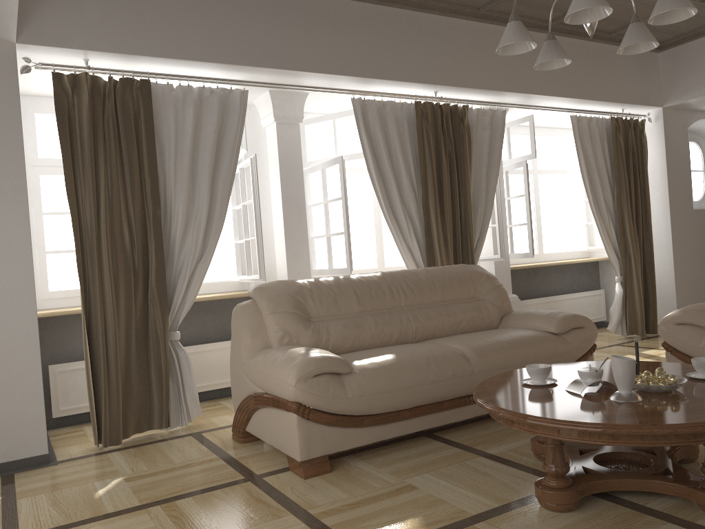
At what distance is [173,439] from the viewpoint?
3655 millimetres

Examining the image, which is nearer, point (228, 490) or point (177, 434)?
point (228, 490)

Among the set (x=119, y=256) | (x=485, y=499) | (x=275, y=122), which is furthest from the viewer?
(x=275, y=122)

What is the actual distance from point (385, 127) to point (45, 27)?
241 cm

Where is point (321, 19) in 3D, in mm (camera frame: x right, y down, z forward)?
(-219, -1713, 4273)

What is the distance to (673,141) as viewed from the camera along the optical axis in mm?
6310

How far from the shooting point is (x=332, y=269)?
494 centimetres

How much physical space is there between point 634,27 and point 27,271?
323 centimetres

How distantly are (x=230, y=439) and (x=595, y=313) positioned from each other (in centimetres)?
475

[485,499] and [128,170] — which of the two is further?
[128,170]

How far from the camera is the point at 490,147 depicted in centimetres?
532

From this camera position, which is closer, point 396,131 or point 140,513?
point 140,513

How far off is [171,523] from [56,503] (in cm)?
69

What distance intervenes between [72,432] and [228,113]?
2.34 meters

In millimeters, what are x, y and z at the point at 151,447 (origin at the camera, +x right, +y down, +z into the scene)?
(-1156, 1053, 3516)

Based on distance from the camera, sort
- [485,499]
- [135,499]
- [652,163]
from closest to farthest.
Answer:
1. [485,499]
2. [135,499]
3. [652,163]

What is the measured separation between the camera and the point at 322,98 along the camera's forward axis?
4922mm

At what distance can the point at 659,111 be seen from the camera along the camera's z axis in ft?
20.6

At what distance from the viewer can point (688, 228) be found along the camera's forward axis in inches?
252

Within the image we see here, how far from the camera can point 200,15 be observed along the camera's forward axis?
384 cm

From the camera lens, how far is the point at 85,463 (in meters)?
3.31

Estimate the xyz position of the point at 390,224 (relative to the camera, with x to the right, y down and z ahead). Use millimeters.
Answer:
(292, -314, 4754)

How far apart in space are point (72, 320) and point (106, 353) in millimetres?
819
